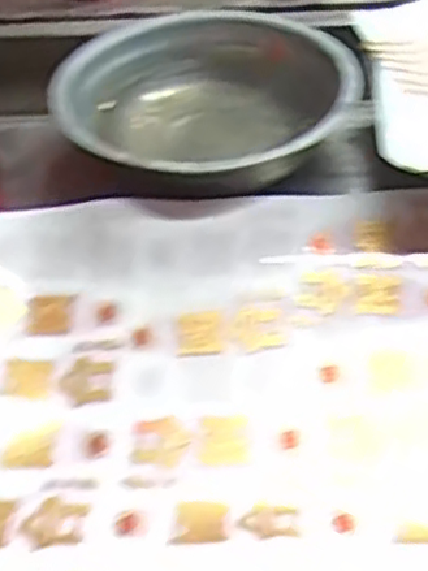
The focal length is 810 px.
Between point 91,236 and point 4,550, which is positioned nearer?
point 4,550

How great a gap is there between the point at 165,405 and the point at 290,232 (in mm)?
143

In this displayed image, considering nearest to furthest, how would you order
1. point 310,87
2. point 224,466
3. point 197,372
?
point 224,466, point 197,372, point 310,87

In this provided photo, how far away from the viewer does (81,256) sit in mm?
513

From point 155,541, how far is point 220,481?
1.86 inches

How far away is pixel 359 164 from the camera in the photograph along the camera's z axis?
0.60 m

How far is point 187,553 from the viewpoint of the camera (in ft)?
1.13

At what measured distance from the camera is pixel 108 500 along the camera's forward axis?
38.2cm

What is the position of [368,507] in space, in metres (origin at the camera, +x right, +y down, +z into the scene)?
(0.072, 0.103, 0.364)

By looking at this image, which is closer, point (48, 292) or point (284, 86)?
point (48, 292)

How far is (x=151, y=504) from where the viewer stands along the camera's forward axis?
1.242 ft

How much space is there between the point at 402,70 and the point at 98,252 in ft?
0.79

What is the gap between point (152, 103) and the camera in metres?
0.62

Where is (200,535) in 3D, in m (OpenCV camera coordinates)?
(-0.006, 0.113, 0.358)

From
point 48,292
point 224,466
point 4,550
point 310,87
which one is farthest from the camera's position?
point 310,87

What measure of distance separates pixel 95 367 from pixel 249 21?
316 mm

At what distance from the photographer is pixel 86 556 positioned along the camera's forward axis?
1.142 feet

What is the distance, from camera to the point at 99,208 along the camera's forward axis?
522 millimetres

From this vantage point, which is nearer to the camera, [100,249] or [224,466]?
[224,466]

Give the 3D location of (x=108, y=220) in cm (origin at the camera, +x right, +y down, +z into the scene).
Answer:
(-6.6, -3.9, 52.2)

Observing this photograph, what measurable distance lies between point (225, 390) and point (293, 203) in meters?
0.14

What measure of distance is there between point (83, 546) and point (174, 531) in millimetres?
41

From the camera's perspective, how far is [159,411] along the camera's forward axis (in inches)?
16.84
